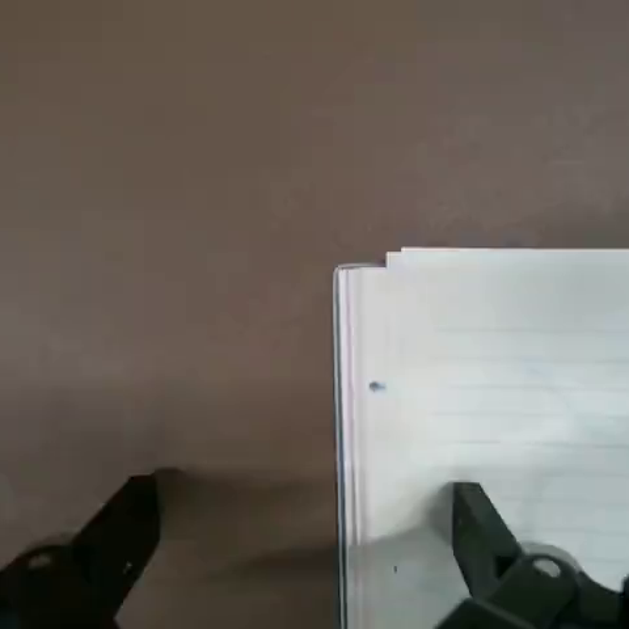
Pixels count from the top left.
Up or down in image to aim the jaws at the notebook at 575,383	Up
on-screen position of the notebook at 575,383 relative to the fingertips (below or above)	Above
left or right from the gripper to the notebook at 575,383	Right
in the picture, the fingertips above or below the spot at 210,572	Above
